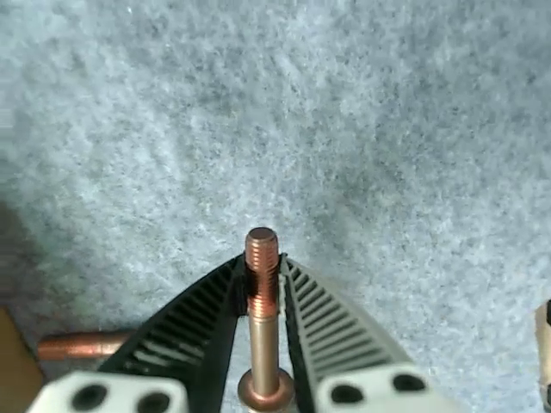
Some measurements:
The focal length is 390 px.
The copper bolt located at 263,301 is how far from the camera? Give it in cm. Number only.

12.0

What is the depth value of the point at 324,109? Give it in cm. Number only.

12.5

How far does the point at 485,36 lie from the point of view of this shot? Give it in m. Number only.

0.116

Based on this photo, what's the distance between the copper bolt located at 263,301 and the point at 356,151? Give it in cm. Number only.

5.9

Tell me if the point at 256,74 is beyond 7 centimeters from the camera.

Yes.

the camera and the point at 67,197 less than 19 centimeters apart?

Yes.

